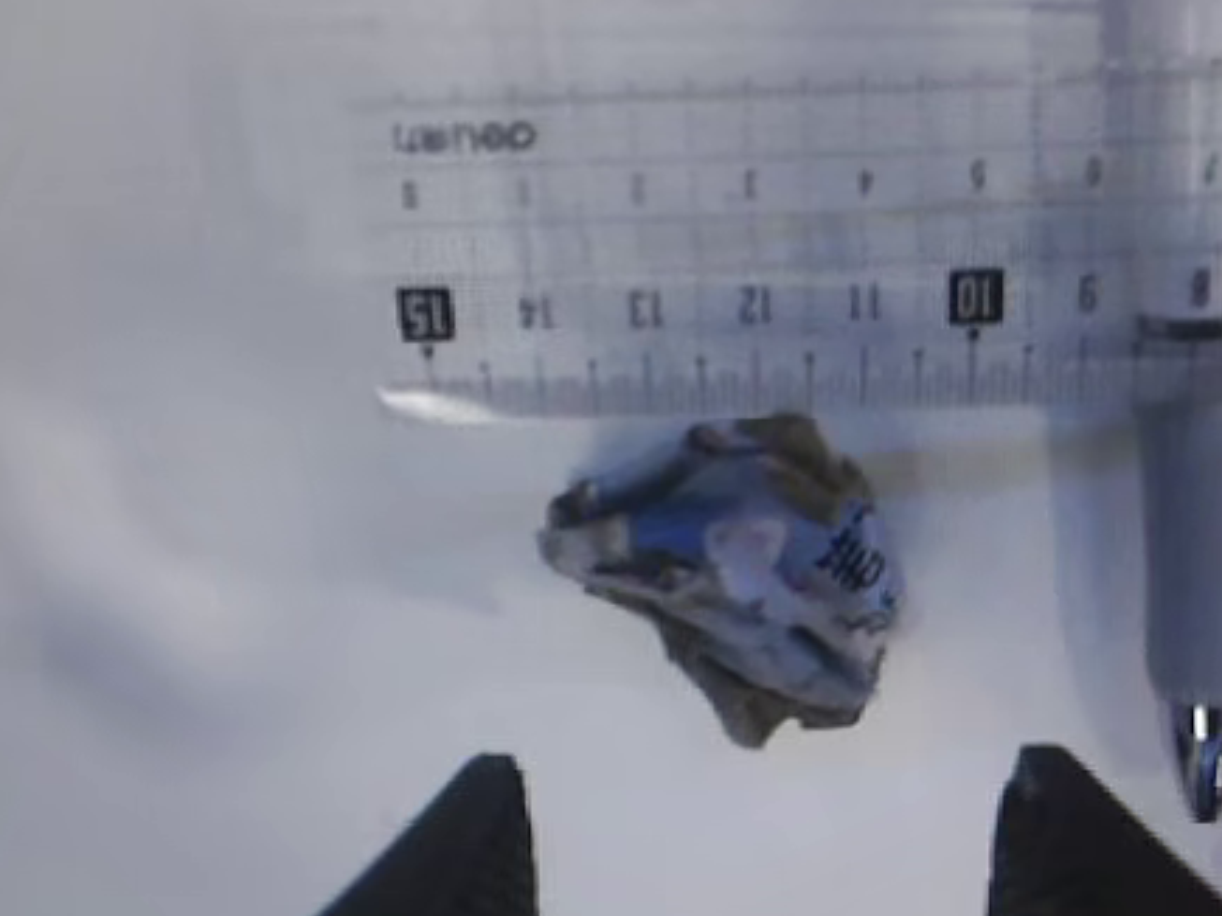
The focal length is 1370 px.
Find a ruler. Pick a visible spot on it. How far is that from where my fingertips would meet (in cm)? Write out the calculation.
Where the fingertips would meet: pixel (753, 788), depth ~ 12.1 cm
Ruler: pixel (821, 243), depth ~ 12.9 cm
Forward = object depth - fingertip depth = 12.9 - 12.1 = 0.8 cm
Right of the fingertips ~ 0.6 cm
Down from the fingertips ~ -5.0 cm
Distance = sqrt(forward**2 + right**2 + down**2) = sqrt(0.8**2 + 0.6**2 + (-5.0)**2) = 5.1 cm
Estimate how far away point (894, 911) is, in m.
0.167
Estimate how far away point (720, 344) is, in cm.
13.1
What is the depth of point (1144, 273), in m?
0.128
